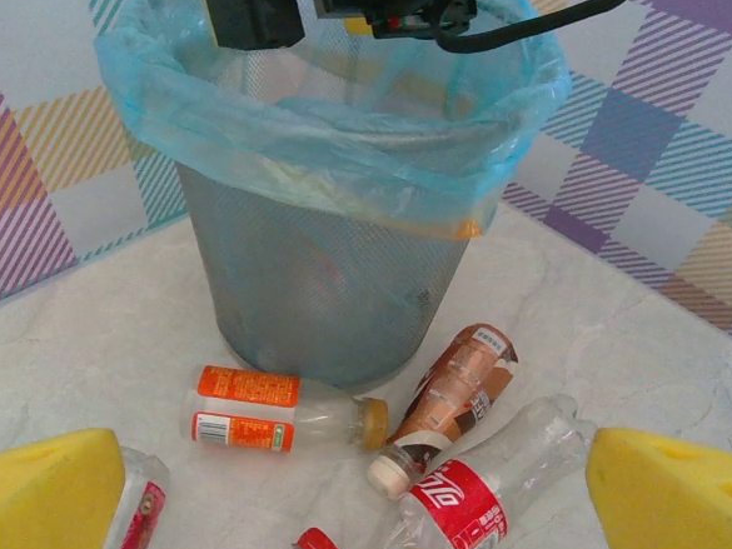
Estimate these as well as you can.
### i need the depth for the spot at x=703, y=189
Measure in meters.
0.565 meters

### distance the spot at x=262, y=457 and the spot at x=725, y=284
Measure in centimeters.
57.0 centimeters

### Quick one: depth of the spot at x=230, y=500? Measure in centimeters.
37.1 centimeters

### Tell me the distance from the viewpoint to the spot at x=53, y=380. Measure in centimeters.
41.7 centimeters

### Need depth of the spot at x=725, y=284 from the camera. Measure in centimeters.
59.8 centimeters

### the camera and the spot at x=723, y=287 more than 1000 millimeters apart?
No

